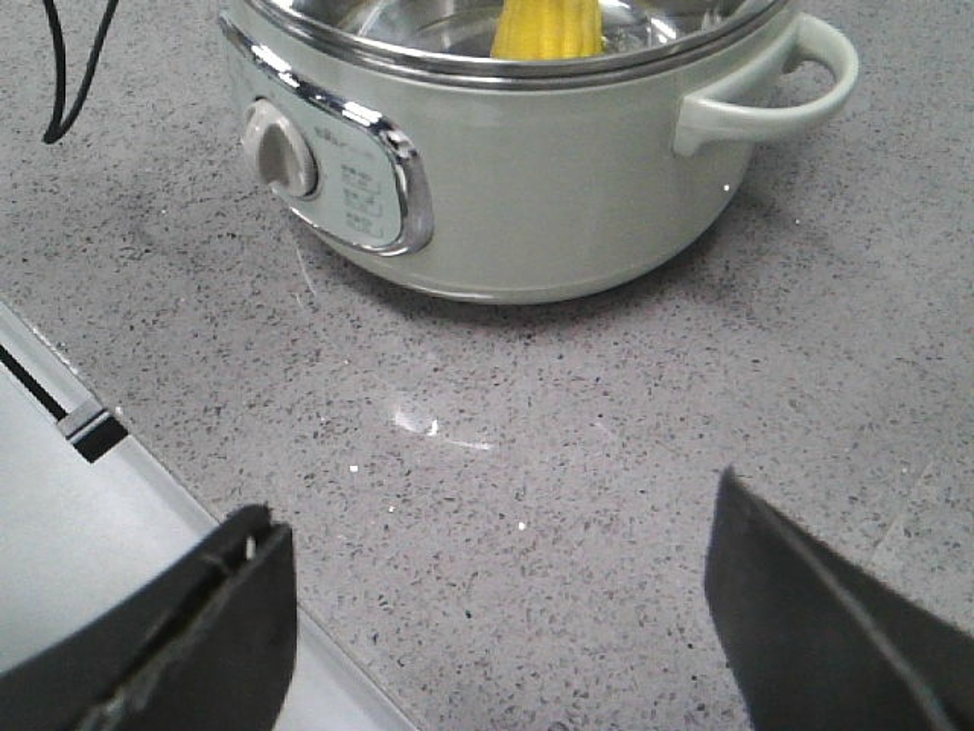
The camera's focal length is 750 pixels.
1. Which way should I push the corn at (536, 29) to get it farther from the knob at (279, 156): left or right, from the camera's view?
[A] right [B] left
A
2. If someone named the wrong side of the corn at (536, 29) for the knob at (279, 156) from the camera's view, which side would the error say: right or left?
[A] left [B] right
B
